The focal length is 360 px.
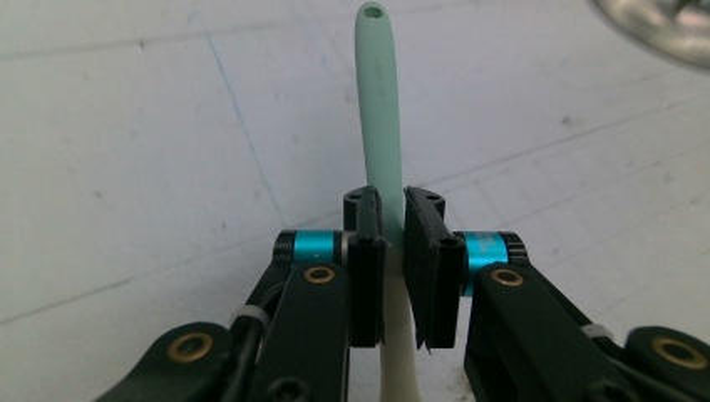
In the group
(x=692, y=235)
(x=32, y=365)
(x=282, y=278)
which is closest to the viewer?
(x=282, y=278)

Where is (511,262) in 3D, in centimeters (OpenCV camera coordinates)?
(3.4, 1.3, 8.0)

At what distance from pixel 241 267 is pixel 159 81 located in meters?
0.107

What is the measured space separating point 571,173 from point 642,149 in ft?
0.186

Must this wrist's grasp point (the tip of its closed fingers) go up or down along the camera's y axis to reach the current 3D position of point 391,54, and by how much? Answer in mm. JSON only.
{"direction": "up", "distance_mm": 57}

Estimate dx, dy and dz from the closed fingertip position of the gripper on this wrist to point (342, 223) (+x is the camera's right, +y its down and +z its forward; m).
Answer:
(-0.015, 0.002, 0.037)

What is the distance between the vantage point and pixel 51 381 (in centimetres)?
10.7

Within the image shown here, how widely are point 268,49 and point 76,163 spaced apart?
0.358 ft

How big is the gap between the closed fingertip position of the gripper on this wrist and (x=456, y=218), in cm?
5.8

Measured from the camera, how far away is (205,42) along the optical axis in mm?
195

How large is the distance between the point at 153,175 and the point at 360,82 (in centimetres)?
9.5

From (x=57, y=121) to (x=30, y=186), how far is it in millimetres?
34

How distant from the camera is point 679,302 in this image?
0.155 meters

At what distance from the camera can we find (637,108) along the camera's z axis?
0.225 metres

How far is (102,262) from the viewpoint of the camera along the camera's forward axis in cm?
12.7

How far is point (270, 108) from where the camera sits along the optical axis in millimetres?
177

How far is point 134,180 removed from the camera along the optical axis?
0.479 ft

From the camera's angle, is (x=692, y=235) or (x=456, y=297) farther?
(x=692, y=235)

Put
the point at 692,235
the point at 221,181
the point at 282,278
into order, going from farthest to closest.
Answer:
the point at 692,235 > the point at 221,181 > the point at 282,278

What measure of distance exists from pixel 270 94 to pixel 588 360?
0.557 feet

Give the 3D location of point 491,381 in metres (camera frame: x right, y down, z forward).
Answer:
(0.026, 0.035, 0.069)

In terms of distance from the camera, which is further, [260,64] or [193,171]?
[260,64]

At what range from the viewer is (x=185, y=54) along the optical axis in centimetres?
18.8

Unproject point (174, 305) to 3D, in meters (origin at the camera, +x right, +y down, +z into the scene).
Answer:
(-0.062, 0.036, 0.124)

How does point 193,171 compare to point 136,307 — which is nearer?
point 136,307

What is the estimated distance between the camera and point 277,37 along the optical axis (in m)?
0.207

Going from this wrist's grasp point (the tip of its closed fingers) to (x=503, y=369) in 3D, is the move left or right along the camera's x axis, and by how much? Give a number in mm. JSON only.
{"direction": "right", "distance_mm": 18}
